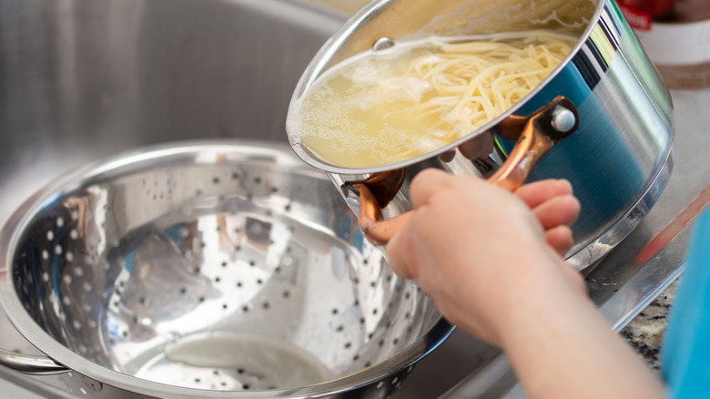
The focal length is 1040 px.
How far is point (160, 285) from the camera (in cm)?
65.0
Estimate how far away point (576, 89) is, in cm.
44.2
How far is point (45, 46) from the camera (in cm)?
85.4
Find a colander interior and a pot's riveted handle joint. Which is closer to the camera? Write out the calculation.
Colander interior: pixel (211, 273), depth ≈ 65.9 cm
Pot's riveted handle joint: pixel (505, 175), depth ≈ 42.0 cm
Depths: 42.0 < 65.9
Closer: pot's riveted handle joint
